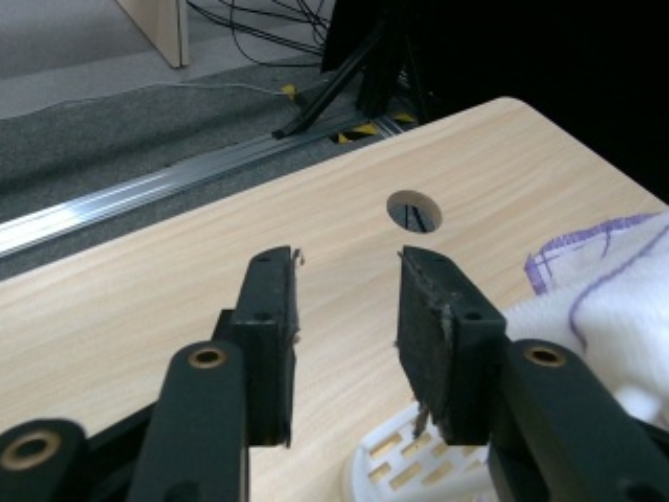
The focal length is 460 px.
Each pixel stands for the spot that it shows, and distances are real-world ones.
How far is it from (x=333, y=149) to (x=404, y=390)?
1.170 meters

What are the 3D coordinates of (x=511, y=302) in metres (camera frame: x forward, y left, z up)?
(0.352, -0.134, -0.039)

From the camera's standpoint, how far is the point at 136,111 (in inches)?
51.84

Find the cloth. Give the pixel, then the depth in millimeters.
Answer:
(663, 283), 118 millimeters

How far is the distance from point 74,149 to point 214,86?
494mm

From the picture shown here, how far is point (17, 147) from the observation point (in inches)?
44.70

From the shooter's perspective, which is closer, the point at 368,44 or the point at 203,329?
the point at 203,329

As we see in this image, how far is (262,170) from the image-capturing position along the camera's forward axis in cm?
127.5

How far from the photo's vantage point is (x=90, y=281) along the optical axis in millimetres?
289

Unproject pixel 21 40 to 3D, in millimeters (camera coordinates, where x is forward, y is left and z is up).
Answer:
(1407, 1011, 681)

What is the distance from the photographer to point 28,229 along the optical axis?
0.978 m

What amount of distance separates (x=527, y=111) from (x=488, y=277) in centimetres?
26.4

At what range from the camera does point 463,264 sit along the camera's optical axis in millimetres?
365

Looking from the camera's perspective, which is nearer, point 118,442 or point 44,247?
point 118,442

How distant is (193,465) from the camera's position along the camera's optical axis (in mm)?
50

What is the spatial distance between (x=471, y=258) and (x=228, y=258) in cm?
19.2

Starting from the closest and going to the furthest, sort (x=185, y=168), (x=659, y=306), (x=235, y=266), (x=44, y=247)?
1. (x=659, y=306)
2. (x=235, y=266)
3. (x=44, y=247)
4. (x=185, y=168)

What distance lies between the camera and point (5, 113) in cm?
119.9
